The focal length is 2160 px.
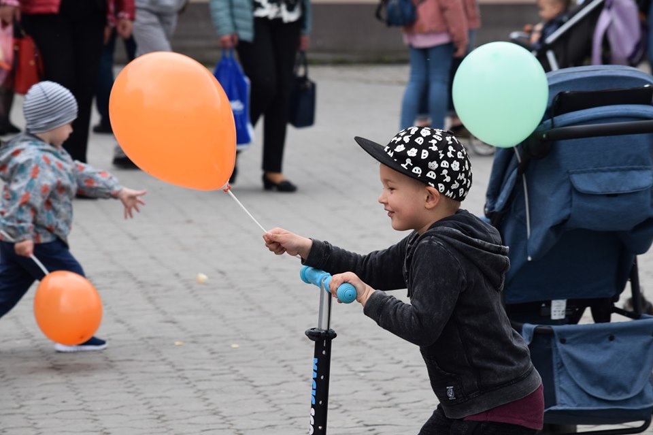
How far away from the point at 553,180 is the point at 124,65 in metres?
22.2

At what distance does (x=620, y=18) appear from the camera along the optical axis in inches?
657

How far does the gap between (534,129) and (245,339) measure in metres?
3.38

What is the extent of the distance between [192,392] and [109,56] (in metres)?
11.5

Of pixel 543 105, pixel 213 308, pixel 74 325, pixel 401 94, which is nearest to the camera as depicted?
pixel 543 105

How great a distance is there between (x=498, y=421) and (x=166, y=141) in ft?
4.31

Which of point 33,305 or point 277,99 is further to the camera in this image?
point 277,99

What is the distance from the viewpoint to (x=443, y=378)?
608cm

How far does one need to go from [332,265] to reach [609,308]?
2.09 m

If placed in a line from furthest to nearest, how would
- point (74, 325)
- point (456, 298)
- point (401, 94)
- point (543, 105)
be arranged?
point (401, 94)
point (74, 325)
point (543, 105)
point (456, 298)

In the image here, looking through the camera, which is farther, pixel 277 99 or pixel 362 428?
pixel 277 99

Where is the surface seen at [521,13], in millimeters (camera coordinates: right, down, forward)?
(2966, -3106, 32868)

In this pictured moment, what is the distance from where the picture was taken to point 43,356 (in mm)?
10194

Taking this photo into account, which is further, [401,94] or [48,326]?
[401,94]

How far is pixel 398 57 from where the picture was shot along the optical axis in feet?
108

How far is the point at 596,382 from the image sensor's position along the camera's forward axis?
7686 millimetres

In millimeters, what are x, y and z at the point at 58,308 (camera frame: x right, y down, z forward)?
(-1195, 406, 9619)

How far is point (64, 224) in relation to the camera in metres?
10.1

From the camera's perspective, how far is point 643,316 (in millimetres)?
8084

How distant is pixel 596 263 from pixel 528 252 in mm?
406

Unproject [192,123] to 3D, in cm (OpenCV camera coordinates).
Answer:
(-40, -28, 648)

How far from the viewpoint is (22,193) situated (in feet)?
31.8

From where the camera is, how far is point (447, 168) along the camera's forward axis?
5.93 meters
